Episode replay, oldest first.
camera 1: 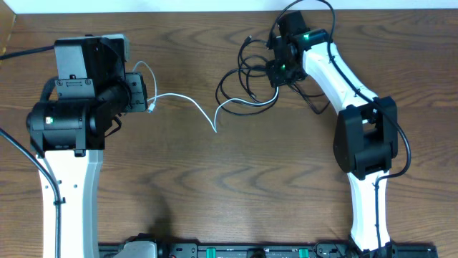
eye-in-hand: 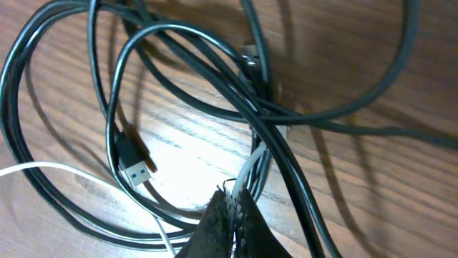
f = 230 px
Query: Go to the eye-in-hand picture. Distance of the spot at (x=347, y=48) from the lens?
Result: 4.6 inches
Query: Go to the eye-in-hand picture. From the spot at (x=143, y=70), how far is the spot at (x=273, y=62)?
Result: 3.0 inches
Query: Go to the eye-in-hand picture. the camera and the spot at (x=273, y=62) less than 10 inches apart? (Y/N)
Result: Y
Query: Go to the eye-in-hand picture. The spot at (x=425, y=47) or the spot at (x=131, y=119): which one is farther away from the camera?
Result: The spot at (x=131, y=119)
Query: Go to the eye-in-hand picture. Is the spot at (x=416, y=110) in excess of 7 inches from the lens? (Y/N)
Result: N
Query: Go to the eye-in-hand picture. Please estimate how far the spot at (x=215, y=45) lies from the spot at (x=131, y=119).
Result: 2.9 inches
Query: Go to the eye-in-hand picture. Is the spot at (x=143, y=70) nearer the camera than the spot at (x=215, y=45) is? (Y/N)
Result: N
